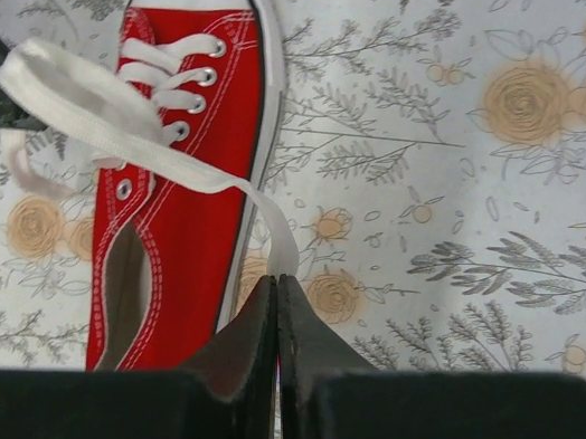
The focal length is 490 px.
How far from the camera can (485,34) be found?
26.1cm

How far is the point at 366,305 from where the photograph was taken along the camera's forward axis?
25.4cm

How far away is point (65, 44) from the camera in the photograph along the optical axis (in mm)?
306

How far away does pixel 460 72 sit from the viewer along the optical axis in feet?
0.855

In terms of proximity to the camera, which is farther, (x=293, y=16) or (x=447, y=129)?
(x=293, y=16)

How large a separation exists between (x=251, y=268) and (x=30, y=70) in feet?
0.496

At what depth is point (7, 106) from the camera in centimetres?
17.9

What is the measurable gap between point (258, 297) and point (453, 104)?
7.29 inches

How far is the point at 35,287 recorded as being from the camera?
0.947ft

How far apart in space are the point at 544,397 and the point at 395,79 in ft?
0.828

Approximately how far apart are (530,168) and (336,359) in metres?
0.206

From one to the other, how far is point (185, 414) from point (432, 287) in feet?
0.761

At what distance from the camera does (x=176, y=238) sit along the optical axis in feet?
0.727

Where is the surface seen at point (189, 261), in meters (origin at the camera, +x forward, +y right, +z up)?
(0.226, -0.049, -0.020)

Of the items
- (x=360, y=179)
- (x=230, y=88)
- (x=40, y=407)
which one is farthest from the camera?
(x=360, y=179)

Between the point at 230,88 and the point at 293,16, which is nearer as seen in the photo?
the point at 230,88

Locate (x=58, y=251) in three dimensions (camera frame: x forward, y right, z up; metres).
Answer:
(0.289, -0.142, -0.020)

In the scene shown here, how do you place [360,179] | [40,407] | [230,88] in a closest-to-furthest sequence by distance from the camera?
[40,407] → [230,88] → [360,179]

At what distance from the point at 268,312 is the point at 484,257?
16.9 centimetres

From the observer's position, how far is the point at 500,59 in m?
0.258

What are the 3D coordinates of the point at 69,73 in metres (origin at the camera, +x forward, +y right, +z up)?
(0.158, -0.074, 0.049)

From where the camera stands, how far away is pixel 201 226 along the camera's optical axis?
231 millimetres

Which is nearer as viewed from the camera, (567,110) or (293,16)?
(567,110)
